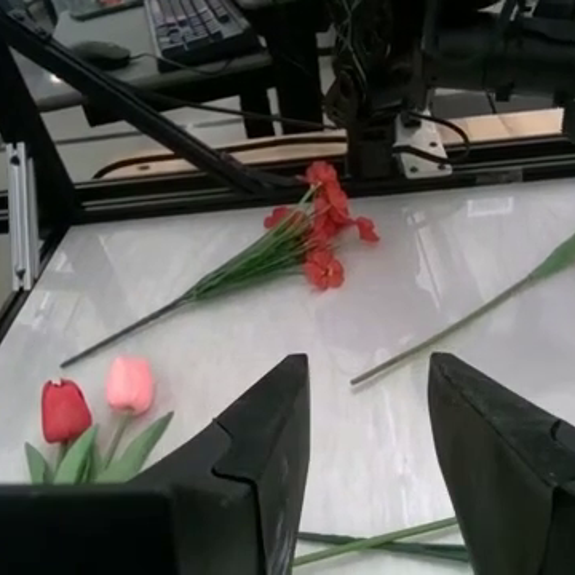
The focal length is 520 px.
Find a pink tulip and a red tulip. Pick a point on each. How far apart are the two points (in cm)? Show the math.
Pink tulip: at (128, 384), depth ≈ 38.1 cm
Red tulip: at (64, 406), depth ≈ 36.3 cm
Offset across the image ≈ 4.1 cm
Depth offset = 38.1 - 36.3 = 1.8 cm
Straight-line distance = sqrt(offset across the image^2 + depth offset^2) = sqrt(4.1^2 + 1.8^2) = 4.5 cm
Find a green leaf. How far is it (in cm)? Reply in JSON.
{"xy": [71, 465], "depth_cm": 34.0}
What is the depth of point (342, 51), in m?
0.477
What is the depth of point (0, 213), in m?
0.609
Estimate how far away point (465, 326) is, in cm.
42.1
